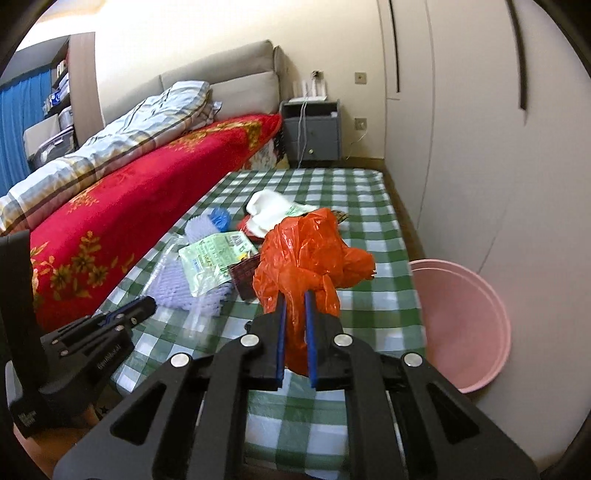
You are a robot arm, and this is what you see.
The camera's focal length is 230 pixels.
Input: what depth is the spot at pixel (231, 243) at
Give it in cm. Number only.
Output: 36.7
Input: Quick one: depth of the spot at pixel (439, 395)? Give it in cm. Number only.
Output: 4.9
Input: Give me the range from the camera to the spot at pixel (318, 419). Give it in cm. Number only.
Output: 16.2
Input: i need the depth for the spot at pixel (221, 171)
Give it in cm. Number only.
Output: 67.1
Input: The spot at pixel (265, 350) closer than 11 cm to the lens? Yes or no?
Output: Yes
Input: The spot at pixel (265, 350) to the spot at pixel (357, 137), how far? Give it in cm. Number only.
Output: 167.1
